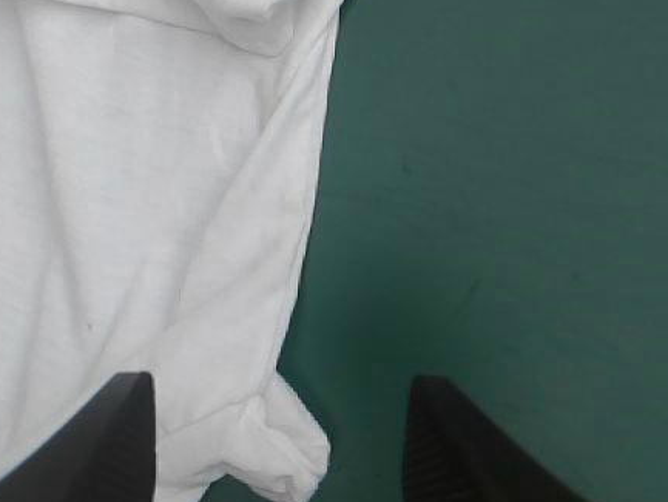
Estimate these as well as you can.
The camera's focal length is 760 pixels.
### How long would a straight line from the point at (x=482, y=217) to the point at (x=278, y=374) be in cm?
about 10.0 cm

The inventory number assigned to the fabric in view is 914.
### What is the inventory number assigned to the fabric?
The inventory number assigned to the fabric is 914.

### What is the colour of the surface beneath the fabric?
Dark green

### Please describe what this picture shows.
A piece of white fabric lies rumpled on a dark green surface, with two black gripper fingers visible at the bottom edge of the view.

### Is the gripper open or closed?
Open

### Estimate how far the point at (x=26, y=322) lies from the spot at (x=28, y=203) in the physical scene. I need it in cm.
about 4.9 cm

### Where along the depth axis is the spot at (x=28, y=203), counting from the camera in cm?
about 30.9 cm

